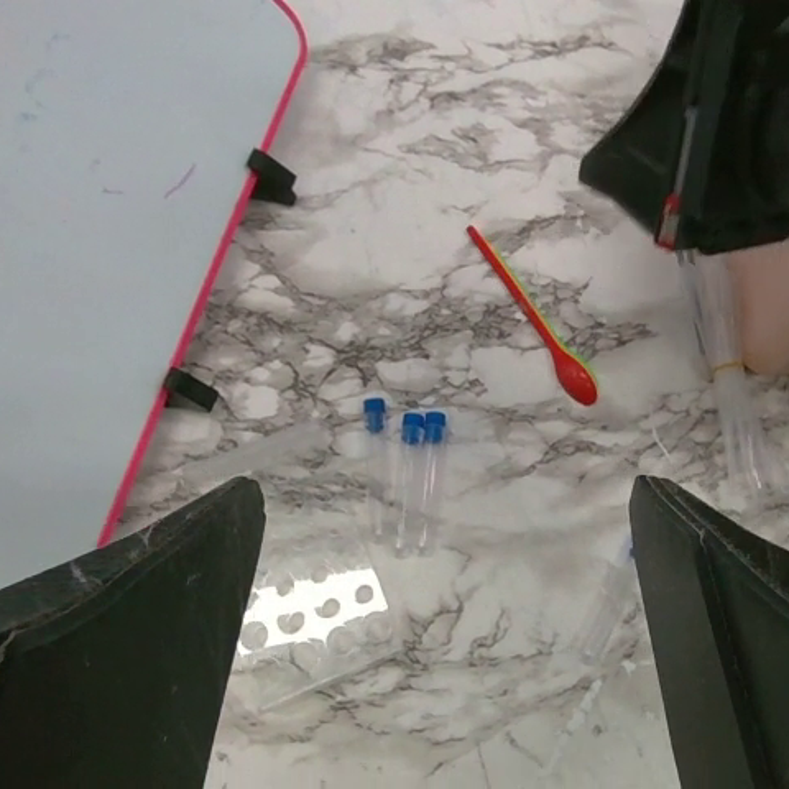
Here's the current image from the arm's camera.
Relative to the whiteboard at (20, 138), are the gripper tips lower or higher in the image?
The gripper tips are lower in the image.
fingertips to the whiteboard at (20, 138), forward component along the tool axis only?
About 9.4 in, forward only.
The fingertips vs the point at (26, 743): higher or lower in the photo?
In the photo, the fingertips appear higher than the point at (26, 743).
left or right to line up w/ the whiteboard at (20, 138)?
Left, no doubt.
